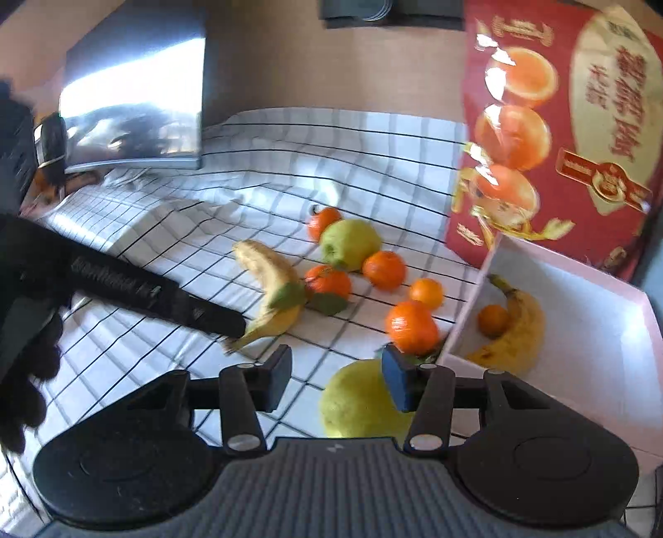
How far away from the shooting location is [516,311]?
0.240 meters

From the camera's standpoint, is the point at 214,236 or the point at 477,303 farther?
the point at 214,236

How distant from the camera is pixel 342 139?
45.0 centimetres

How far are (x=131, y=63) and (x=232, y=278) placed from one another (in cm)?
50.0

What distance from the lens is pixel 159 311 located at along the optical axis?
10.9 centimetres

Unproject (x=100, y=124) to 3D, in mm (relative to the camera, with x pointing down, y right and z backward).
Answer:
(-361, -561, -507)

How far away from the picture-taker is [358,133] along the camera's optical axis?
43.3 centimetres

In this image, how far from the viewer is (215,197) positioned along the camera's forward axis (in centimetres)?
49.1

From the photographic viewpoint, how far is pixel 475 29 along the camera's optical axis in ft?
0.759

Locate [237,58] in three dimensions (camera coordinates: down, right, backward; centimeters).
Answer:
(-39.7, -17.9, -43.9)

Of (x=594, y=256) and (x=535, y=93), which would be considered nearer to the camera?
(x=535, y=93)

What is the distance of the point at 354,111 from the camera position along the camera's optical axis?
41.8cm

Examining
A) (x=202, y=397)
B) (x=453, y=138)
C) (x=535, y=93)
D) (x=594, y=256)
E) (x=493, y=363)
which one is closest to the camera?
(x=202, y=397)

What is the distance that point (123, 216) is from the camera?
1.323 ft

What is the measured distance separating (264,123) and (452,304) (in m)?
0.430

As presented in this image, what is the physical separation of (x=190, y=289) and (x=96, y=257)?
0.247m

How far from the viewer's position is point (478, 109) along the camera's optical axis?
0.906ft

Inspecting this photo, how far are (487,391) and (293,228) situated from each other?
15.43 inches

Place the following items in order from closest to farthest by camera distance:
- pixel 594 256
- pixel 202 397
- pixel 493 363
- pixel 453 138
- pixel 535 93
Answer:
pixel 202 397
pixel 493 363
pixel 535 93
pixel 594 256
pixel 453 138

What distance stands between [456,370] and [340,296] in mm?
140

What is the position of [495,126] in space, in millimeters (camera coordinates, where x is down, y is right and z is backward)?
(-159, 170, -268)

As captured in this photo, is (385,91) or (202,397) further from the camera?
(385,91)

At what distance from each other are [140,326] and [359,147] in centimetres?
38.6
